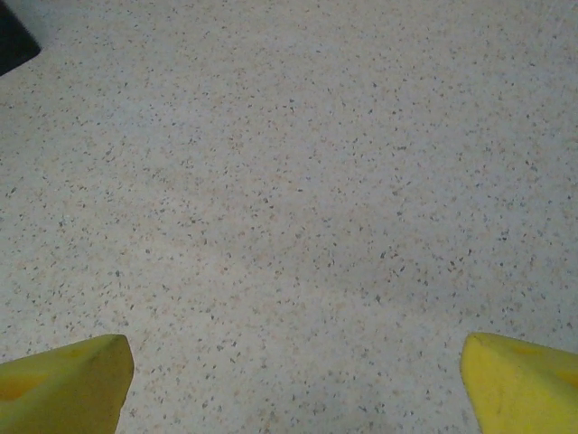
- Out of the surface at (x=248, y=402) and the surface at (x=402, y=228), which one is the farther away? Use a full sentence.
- Seen from the camera, of the surface at (x=248, y=402) and the surface at (x=402, y=228) the further one is the surface at (x=402, y=228).
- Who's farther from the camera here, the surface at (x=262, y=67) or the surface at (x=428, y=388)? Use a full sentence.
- Comparing the surface at (x=262, y=67) with the surface at (x=428, y=388), the object at greater depth is the surface at (x=262, y=67).
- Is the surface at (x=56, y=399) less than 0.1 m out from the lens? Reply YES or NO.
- YES
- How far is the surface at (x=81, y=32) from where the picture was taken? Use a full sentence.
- The surface at (x=81, y=32) is at a depth of 0.395 m.
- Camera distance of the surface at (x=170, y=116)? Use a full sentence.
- The surface at (x=170, y=116) sits 0.328 m from the camera.
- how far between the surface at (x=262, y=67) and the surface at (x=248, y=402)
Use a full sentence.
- Measured point to point, the surface at (x=262, y=67) and the surface at (x=248, y=402) are 0.293 m apart.
